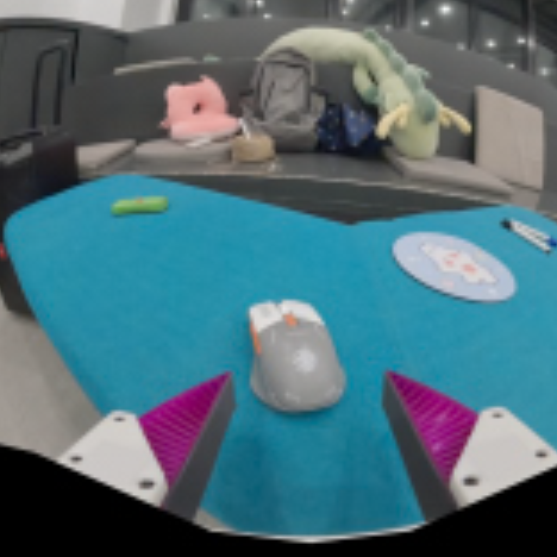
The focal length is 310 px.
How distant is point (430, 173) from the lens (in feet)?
2.96

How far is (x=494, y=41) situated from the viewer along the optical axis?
69.71 inches

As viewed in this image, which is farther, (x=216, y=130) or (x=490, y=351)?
(x=216, y=130)

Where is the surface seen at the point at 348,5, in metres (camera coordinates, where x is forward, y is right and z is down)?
(1.919, 0.544, -2.427)

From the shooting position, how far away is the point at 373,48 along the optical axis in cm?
99.3

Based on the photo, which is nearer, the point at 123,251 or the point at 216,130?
the point at 123,251

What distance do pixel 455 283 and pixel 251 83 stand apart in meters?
1.11

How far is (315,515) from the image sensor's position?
14.5 centimetres

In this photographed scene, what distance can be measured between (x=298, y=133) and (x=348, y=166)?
0.808 feet

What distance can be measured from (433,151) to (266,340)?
1.14m

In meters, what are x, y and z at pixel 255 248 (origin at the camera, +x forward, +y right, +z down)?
(0.440, -0.033, -0.043)

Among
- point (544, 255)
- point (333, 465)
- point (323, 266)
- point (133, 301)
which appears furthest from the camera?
point (544, 255)

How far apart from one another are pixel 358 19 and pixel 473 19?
3.872 ft

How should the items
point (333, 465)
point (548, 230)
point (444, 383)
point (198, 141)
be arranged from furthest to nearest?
1. point (198, 141)
2. point (548, 230)
3. point (444, 383)
4. point (333, 465)

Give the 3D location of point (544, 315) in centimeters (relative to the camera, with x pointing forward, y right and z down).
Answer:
(29.7, 34.6, 5.7)

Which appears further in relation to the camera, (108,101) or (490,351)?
(108,101)

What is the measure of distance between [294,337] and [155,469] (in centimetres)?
16.8

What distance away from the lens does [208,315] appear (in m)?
0.31

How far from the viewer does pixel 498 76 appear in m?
1.37

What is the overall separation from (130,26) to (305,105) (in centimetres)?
172.5

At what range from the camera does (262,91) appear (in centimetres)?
106.1

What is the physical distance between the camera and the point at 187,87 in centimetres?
109.9

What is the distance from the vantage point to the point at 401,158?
1.02 metres
